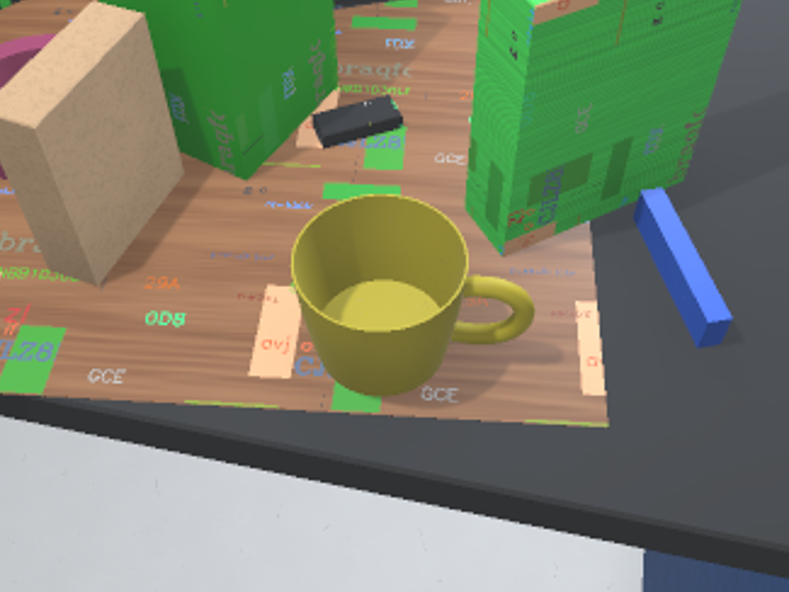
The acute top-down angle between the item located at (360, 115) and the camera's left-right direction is 21°.
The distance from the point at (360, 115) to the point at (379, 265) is 12.1 cm.
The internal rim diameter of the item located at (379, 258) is 7.6 cm.
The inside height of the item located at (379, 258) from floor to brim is 5.7 cm.
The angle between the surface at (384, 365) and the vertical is 7°.
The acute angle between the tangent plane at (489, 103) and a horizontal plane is 90°.
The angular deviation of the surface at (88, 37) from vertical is 90°.
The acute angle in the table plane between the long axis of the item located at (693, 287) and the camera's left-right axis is 79°.
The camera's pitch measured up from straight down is 37°.
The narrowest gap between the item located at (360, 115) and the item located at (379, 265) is 10.6 cm.
